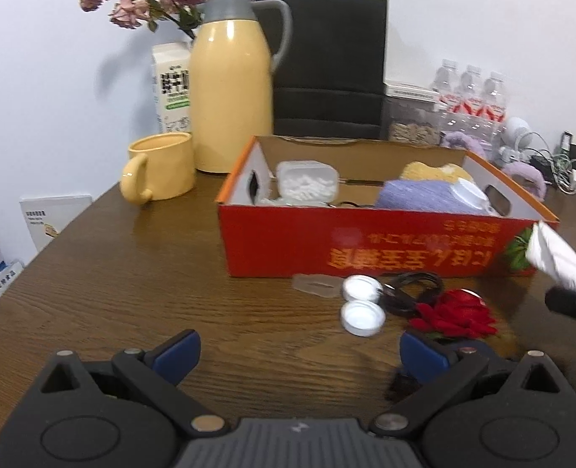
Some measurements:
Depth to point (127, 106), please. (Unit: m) About 0.70 metres.
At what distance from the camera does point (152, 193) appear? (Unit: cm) About 41 centimetres.
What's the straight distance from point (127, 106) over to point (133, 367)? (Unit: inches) About 32 inches.
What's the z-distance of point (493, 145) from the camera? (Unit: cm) About 62 centimetres.
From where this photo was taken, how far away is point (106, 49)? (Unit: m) About 0.62 metres.
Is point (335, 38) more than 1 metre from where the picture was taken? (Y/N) N.
